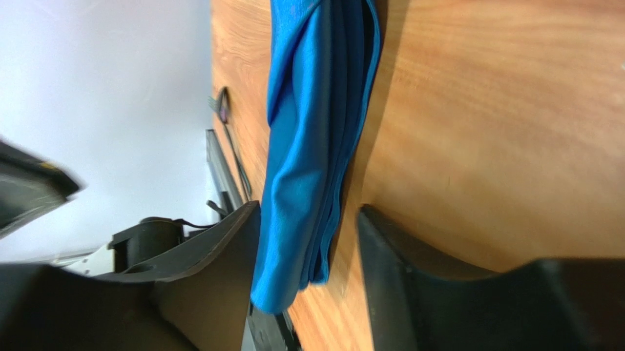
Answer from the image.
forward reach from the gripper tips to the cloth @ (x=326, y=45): 3.6 centimeters
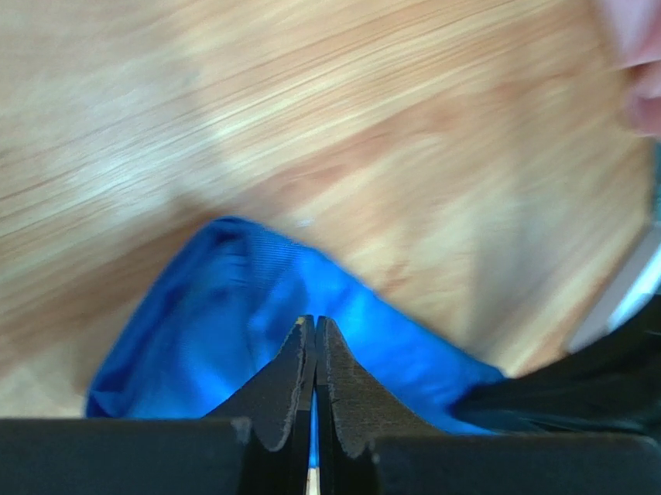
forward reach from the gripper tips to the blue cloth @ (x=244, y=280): 2.3 centimeters
